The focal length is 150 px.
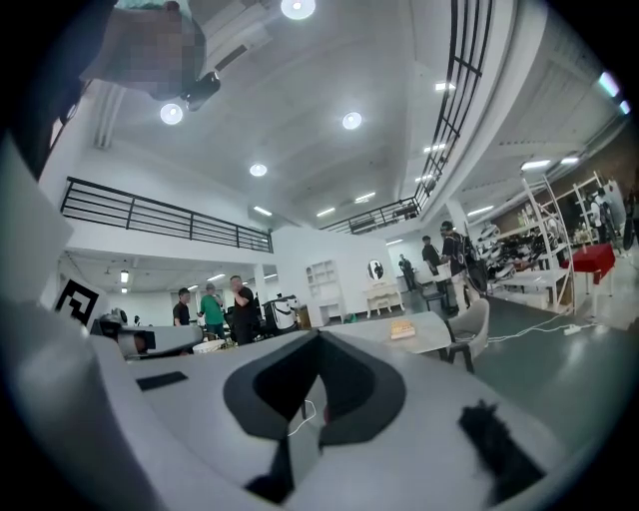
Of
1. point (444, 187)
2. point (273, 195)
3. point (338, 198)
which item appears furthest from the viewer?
point (338, 198)

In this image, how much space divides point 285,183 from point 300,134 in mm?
2284

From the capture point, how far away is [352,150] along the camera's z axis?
5114mm

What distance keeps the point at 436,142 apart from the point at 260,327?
21.637 feet

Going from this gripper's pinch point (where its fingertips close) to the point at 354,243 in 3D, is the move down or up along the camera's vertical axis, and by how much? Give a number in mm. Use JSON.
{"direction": "up", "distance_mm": 450}

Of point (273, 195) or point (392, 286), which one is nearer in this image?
point (392, 286)

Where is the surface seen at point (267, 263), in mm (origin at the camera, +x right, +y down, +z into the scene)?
(-1868, 266, 4877)

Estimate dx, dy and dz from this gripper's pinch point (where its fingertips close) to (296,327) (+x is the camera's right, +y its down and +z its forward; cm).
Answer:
(-74.0, 199.7, 388.2)

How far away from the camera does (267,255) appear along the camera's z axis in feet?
16.337

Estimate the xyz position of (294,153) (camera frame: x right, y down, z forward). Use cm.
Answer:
(-102.4, -375.0, 475.2)

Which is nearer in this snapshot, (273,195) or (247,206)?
(247,206)

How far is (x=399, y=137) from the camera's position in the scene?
4.474 metres

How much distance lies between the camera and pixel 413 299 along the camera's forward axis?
13.352 feet

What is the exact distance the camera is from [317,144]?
4.618 metres

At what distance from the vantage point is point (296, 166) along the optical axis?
17.603ft

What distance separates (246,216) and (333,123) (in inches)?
175.08

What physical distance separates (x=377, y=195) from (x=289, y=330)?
27.012 ft

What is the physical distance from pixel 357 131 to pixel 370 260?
4.557m

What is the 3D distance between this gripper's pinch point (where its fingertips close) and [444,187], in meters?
4.259

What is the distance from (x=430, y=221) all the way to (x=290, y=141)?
555.3cm

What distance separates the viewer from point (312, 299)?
4586 millimetres

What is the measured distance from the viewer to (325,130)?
13.546 feet

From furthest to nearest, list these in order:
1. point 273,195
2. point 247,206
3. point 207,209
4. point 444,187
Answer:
point 273,195, point 247,206, point 207,209, point 444,187

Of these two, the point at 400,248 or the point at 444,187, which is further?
the point at 400,248

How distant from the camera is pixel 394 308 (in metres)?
3.775

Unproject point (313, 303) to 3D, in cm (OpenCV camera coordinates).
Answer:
(-27.2, 141.4, 429.0)

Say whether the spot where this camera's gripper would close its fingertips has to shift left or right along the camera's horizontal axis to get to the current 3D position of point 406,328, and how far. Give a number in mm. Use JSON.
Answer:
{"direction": "right", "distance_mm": 553}
